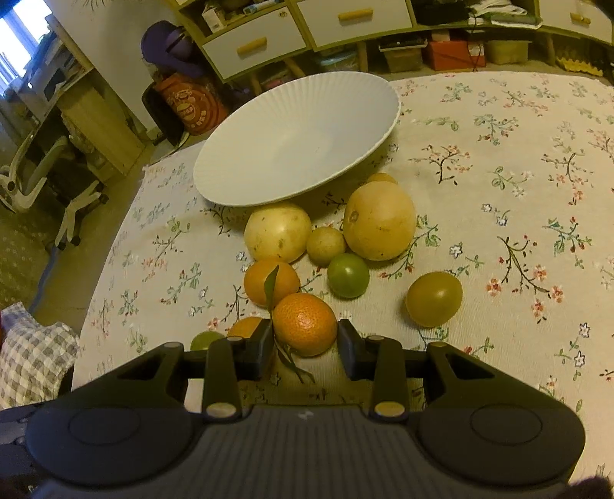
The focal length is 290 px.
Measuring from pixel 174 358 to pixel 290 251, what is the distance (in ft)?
0.42

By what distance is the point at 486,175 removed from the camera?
180 millimetres

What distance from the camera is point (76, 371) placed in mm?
251

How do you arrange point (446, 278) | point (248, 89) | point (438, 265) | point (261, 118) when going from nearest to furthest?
point (446, 278)
point (438, 265)
point (261, 118)
point (248, 89)

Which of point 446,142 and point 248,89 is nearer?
point 446,142

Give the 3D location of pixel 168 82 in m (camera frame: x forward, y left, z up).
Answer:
(0.971, 0.599, 0.782)

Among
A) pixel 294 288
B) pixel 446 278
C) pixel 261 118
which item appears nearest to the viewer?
pixel 446 278

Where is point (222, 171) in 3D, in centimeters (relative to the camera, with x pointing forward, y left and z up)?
(26.8, 8.2, 8.9)

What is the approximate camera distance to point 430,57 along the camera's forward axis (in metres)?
0.79

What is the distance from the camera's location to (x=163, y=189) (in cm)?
36.6

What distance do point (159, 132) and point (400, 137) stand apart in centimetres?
169.9

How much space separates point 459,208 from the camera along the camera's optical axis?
0.18m

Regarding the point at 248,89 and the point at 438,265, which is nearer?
the point at 438,265

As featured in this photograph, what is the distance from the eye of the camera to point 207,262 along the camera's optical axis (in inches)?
9.97

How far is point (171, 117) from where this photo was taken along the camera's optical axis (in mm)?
1150

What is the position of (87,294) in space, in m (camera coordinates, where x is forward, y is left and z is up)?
(0.983, 0.956, -0.147)

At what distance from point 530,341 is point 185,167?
1.411 feet

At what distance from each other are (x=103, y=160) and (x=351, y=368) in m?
1.86

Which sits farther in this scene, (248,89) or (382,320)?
(248,89)

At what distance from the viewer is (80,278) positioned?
1098 mm

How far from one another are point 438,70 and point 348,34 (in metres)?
0.36

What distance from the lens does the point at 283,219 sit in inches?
7.76

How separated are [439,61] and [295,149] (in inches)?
37.38
